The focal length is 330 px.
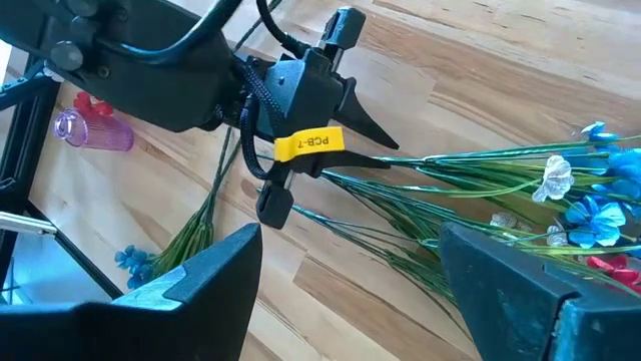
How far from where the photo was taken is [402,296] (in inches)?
12.66

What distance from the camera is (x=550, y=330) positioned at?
6.1 cm

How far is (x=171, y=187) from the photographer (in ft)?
1.48

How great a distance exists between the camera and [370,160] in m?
0.29

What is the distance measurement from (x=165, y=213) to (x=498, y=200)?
1.361 feet

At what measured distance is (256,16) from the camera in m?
0.39

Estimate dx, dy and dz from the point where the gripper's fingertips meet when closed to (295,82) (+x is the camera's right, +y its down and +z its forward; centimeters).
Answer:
(-3.0, -7.9, 9.3)

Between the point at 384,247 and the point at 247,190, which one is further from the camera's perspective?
the point at 247,190

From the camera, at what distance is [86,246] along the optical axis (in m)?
0.53

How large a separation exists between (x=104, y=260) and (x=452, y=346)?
1.689 feet

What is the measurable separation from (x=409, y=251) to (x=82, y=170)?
0.54 metres

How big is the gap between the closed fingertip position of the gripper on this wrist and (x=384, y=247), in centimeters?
23.0

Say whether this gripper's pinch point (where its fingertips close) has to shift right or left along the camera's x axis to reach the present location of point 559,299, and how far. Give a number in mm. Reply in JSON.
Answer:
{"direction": "right", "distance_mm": 33}

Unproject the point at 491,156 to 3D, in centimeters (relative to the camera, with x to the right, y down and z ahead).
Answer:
(14.2, -2.0, 27.9)

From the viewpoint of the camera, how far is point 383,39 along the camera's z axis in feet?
1.09

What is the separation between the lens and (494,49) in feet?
0.95

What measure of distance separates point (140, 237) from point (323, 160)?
14.39 inches

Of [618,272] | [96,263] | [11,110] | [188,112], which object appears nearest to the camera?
[188,112]

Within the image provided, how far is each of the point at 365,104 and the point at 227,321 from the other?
0.957 ft

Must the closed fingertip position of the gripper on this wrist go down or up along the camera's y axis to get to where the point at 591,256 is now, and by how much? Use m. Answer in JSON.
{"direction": "down", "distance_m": 0.037}

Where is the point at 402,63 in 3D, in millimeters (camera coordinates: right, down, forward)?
(75, -116, 323)

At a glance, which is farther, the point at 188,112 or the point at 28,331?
the point at 188,112

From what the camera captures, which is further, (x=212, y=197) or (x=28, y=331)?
(x=212, y=197)

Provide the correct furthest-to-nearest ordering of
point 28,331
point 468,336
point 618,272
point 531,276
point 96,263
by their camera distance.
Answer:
point 96,263 > point 468,336 > point 618,272 > point 531,276 > point 28,331

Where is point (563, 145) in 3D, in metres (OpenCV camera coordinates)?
(0.193, -0.028, 0.263)

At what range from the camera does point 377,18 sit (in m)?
0.33

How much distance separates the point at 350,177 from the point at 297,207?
0.07m
